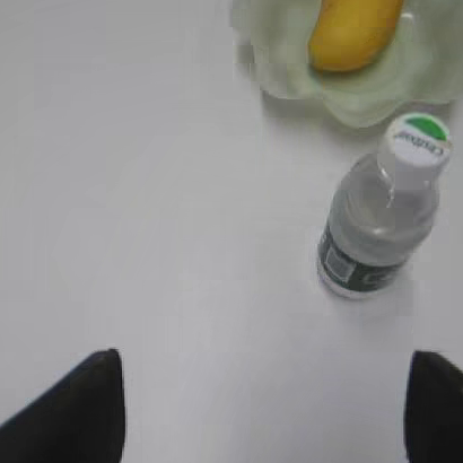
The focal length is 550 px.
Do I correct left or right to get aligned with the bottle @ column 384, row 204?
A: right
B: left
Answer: A: right
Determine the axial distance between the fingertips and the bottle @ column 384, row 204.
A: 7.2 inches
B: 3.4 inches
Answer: A: 7.2 inches
